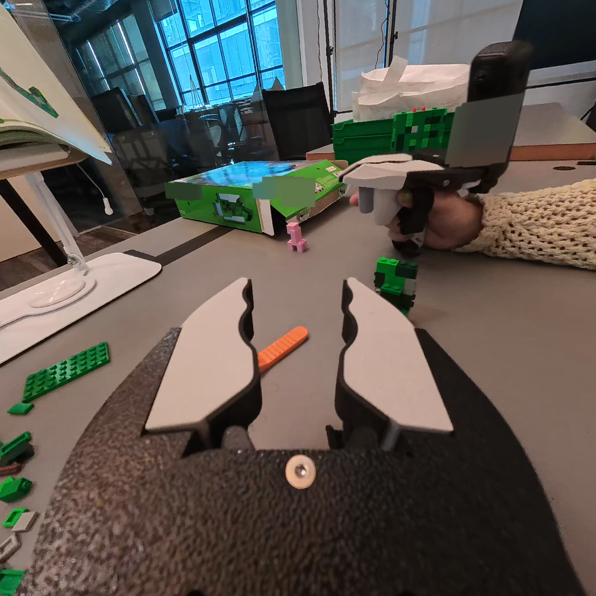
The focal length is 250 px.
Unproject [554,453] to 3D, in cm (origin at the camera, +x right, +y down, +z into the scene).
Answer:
(14.2, 8.6, 13.9)

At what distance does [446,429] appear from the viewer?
0.200 feet

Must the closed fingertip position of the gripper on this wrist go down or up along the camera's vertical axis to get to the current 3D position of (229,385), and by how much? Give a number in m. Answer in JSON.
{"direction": "down", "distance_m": 0.034}

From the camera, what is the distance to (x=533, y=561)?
42 millimetres

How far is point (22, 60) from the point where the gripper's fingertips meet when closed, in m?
0.465

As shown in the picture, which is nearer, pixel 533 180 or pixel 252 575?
pixel 252 575

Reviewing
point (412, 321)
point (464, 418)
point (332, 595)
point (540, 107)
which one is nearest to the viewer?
point (332, 595)

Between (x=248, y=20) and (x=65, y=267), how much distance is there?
4.994 m

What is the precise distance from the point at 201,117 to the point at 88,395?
4.429 metres

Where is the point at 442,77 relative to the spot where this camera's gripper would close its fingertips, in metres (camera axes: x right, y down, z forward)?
(0.248, -0.371, 0.287)

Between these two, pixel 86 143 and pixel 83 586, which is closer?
pixel 83 586

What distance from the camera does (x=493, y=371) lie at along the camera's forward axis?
18.2cm

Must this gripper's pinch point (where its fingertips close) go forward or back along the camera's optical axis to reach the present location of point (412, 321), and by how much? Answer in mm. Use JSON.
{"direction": "forward", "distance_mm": 87}

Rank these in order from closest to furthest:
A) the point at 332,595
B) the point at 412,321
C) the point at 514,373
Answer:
the point at 332,595
the point at 514,373
the point at 412,321

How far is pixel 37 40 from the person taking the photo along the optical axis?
2.342 m

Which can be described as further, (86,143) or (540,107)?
(540,107)

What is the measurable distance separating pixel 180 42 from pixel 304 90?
4.295m

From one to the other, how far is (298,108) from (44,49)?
2873mm

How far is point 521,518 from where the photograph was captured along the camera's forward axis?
0.154 ft

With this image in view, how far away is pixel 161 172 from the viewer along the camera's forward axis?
10.413ft

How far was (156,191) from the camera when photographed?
267.7 centimetres

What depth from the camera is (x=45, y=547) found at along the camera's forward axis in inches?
1.72

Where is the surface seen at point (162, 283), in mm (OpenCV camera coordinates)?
(-186, -20, 343)

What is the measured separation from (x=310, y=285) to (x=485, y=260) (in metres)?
0.207

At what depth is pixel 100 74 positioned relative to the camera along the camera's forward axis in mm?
4176

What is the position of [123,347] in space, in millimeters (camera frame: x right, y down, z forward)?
(-175, 49, 250)
